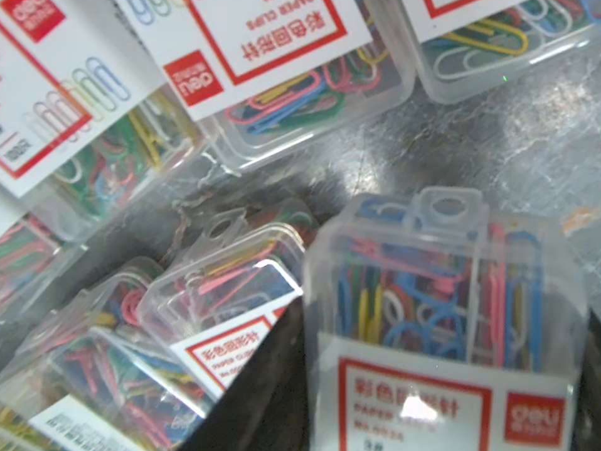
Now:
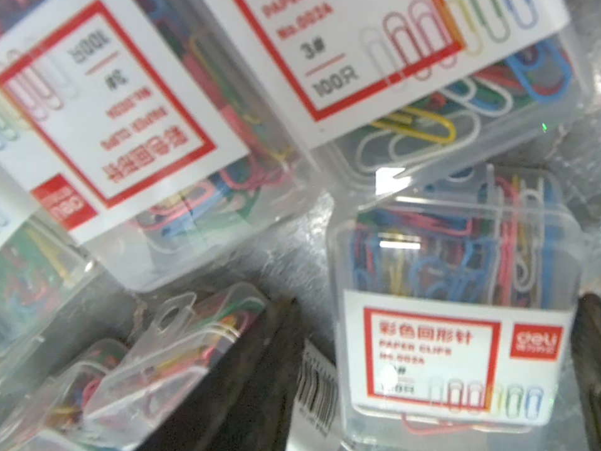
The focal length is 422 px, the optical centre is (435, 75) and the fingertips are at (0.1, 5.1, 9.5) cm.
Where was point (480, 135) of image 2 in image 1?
[542, 52]
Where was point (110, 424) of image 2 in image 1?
[157, 324]
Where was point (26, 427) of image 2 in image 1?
[64, 332]
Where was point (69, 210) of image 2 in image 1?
[197, 85]
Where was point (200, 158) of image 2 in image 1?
[330, 42]
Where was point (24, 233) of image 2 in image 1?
[127, 118]
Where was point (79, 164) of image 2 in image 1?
[219, 42]
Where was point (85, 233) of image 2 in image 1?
[204, 109]
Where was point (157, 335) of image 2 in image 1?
[210, 242]
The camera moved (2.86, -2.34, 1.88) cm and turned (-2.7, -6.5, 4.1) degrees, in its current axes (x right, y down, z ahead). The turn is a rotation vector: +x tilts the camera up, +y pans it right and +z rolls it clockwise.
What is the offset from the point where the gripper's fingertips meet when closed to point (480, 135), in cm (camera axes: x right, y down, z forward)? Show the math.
In image 1: (542, 52)
Lens distortion: small
Without the rotation = (542, 52) rotated by (2.7, 6.5, -4.1) degrees = (592, 21)
Parallax in y = 21 - 135 = -114 px
Pixels from centre = 21 - 75 = -54 px
Depth = (focal length * move down - pixels from centre * move ahead) / parallax = (422 * (-2.34) - (-54) * 1.88) / (-114) = (-987.48 - (-101.52)) / (-114) = -885.96 / (-114) = 7.8 cm
Right of the camera = (x - centre x) * depth / focal length = (480 - 435) * 7.8 / 422 = 0.8 cm
Down from the camera = (y - centre y) * depth / focal length = (135 - 75) * 7.8 / 422 = 1.1 cm
From the fingertips = (right, down, depth) - fingertips = (0.8, 1.1, 7.8) - (0.1, 5.1, 9.5) = (0.7, -4.0, -1.7) cm
Would the fingertips close on that exact spot? no
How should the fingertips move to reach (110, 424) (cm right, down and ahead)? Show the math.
In image 1: (157, 324)
Lens distortion: small
Without the rotation = (157, 324) rotated by (2.7, 6.5, -4.1) degrees = (243, 300)
Parallax in x = 243 - 110 = 133 px
Pixels from centre = 243 - 435 = -192 px
Depth = (focal length * move right - pixels from centre * move ahead) / parallax = (422 * 2.86 - (-192) * 1.88) / 133 = (1206.92 - (-360.96)) / 133 = 1567.88 / 133 = 11.8 cm
Right of the camera: about -9.1 cm
Down from the camera: about 9.1 cm
From the fingertips = (right, down, depth) - fingertips = (-9.1, 9.1, 11.8) - (0.1, 5.1, 9.5) = (-9.2, 4.0, 2.3) cm
Would the fingertips close on that exact spot? no
